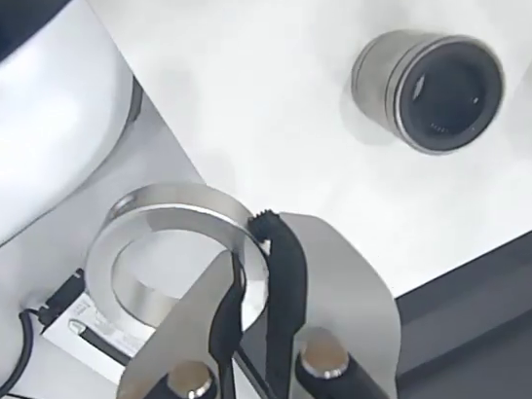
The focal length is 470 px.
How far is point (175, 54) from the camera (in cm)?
24.7
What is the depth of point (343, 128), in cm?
27.3
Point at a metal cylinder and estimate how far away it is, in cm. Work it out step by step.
Pixel: (434, 89)
Edge pixels: (394, 134), (460, 36)
Apparent size = √((460 − 394)² + (134 − 36)²) = 118 px
Physical size ≈ 4.8 cm
Distance from the camera = focal length × physical size ÷ apparent size = 470 × 4.8 ÷ 118 = 19.1 cm
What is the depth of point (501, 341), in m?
0.62
